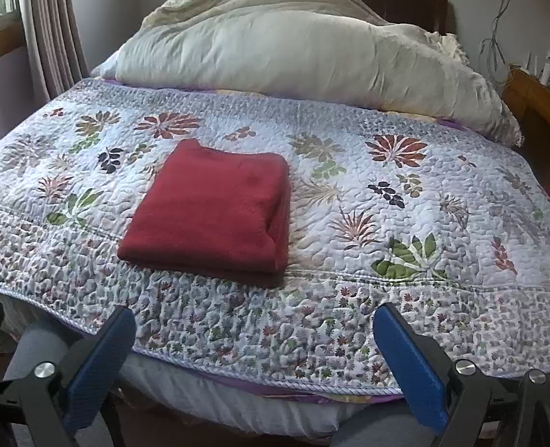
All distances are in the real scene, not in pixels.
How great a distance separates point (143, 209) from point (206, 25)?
2.600 ft

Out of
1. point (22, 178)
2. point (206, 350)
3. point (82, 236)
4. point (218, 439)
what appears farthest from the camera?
point (218, 439)

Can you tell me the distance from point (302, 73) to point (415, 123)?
39.0 cm

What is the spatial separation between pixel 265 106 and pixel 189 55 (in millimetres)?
324

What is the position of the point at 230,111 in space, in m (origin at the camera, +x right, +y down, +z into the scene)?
(-0.127, -0.328, 0.826)

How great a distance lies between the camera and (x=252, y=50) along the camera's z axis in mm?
831

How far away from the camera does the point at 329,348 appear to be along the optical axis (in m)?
0.365

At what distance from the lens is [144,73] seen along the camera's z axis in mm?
877

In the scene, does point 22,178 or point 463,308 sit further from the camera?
point 22,178

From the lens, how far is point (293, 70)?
2.786 ft

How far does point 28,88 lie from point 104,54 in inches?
27.36

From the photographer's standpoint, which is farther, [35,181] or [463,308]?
[35,181]

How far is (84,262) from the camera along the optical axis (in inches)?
15.76

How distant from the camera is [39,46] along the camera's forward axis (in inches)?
35.92

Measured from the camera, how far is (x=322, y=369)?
0.352 m

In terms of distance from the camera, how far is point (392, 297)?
0.404 meters

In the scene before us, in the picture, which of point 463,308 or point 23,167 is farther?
point 23,167

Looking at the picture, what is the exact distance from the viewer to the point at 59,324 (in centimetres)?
36.1

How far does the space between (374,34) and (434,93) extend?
28.0cm

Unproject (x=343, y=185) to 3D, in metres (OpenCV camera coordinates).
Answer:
(0.139, -0.077, 0.589)

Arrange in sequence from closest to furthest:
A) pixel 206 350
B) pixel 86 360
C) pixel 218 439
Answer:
1. pixel 86 360
2. pixel 206 350
3. pixel 218 439

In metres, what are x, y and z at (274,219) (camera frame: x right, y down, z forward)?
(-0.001, -0.007, 0.452)

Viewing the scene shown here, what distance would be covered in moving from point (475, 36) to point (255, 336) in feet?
8.403
